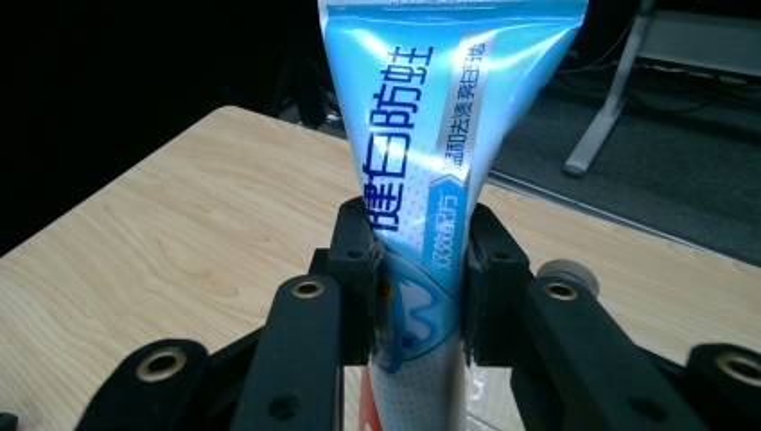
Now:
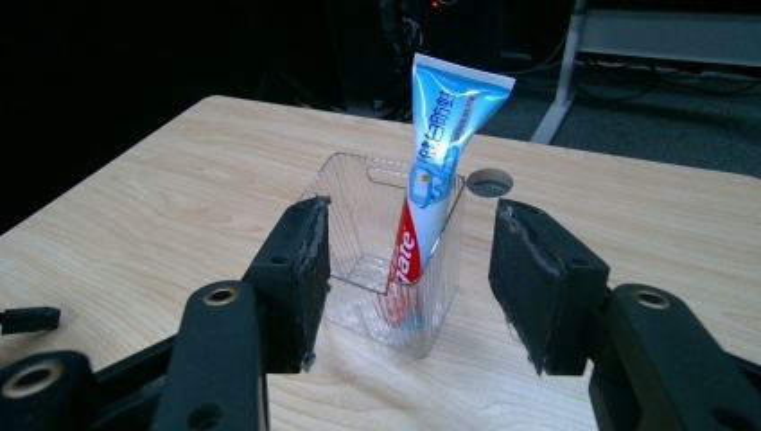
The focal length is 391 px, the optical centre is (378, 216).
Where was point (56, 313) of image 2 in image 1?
[12, 421]
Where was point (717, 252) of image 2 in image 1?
out of view
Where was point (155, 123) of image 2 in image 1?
[168, 111]
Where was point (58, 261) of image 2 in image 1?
[29, 325]
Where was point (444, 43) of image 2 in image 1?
hidden
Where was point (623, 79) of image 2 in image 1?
[681, 88]
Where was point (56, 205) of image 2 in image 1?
[38, 240]
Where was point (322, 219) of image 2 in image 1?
on the gripper
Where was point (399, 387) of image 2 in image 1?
out of view
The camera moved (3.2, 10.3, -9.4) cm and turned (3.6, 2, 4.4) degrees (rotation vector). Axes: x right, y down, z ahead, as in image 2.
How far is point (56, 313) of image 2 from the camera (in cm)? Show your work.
In image 1: (12, 421)
Lens distortion: small
Corrected for the turn = (12, 421) rotated by (-3.6, -2, -4.4) degrees = (-10, 492)
Disparity in y = 492 - 313 = 179 px
Pixels from centre = 492 - 216 = 276 px
Depth = (focal length * move down - pixels from centre * move ahead) / disparity = (391 * 10.3 - 276 * (-9.4)) / 179 = (4027.3 - (-2594.4)) / 179 = 6621.7 / 179 = 37.0 cm
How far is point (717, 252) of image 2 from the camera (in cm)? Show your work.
In image 1: out of view, so can't triangulate
Estimated depth ~ 32.3 cm
